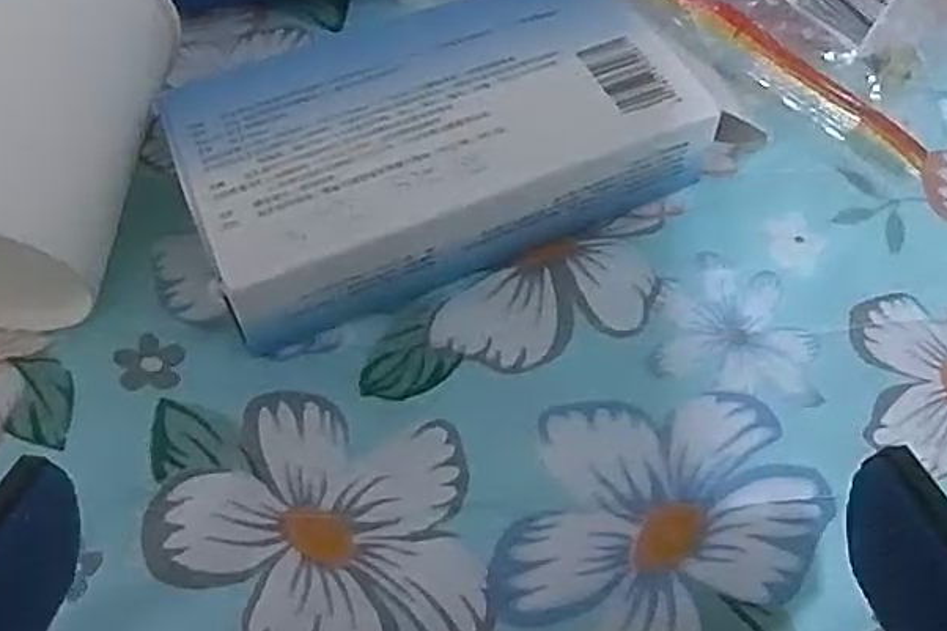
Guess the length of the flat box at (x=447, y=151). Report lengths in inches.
Roughly 5.3 in

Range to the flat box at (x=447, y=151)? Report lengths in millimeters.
Roughly 233 mm

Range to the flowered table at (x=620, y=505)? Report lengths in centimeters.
Roughly 20.0 cm

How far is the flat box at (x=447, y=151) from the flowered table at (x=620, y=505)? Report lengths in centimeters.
Roughly 9.2 cm

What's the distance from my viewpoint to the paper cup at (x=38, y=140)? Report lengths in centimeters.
Roughly 21.8 cm

